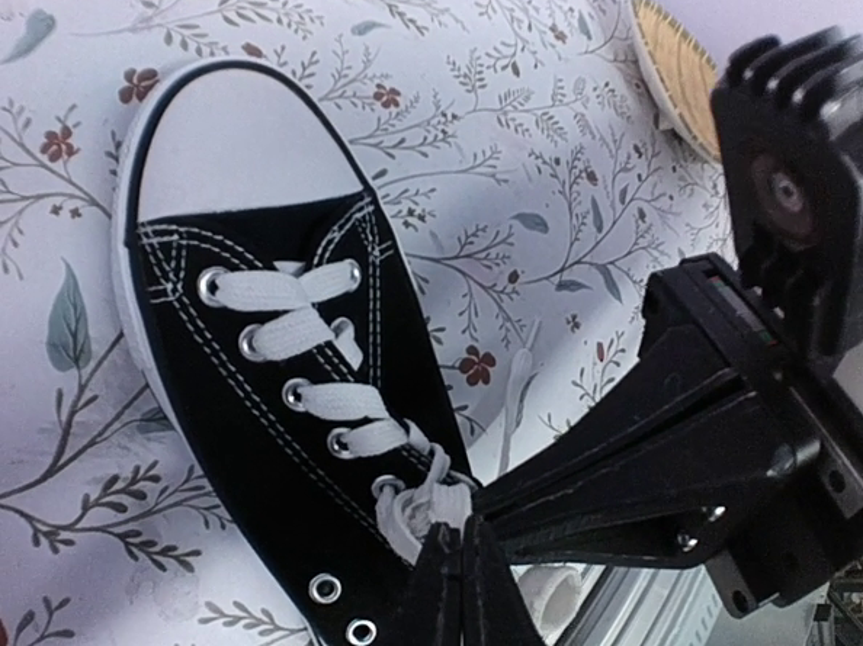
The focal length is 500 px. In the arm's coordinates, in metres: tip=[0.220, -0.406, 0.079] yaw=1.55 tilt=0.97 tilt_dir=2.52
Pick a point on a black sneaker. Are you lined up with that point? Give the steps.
Black sneaker: pixel (269, 308)
Spot straight below the gripper: (393, 524)
Error right in the picture ≈ -0.034 m
Error up in the picture ≈ 0.051 m
Picture right, in the arm's axes = (cos(yaw), sin(yaw)) = (cos(1.55), sin(1.55)) = (0.021, 1.000)
Picture up, in the arm's axes = (-sin(yaw), cos(yaw)) = (-1.000, 0.021)
Move = error right * picture right + error up * picture up = -0.034 * (0.021, 1.000) + 0.051 * (-1.000, 0.021) = (-0.052, -0.033) m
Goal = tip + move = (0.220, -0.406) + (-0.052, -0.033) = (0.168, -0.439) m
Distance to move = sqrt((-0.052)^2 + (-0.033)^2) = 0.062 m
Lined up (within 0.02 m)? 0.062 >= 0.02, so no
